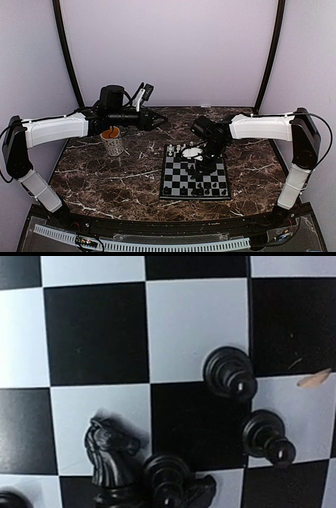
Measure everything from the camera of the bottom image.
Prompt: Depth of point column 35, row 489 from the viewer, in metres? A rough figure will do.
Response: Its depth is about 0.13 m.

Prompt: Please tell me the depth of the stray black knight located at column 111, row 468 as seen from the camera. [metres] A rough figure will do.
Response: The stray black knight located at column 111, row 468 sits about 0.12 m away.

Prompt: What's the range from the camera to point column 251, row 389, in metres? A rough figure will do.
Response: Somewhere near 0.10 m.

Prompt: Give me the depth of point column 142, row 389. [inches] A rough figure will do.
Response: Somewhere near 5 in.

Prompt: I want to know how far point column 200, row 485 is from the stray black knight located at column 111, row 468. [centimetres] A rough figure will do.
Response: Estimated: 3 cm.

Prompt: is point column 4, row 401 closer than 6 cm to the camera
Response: no

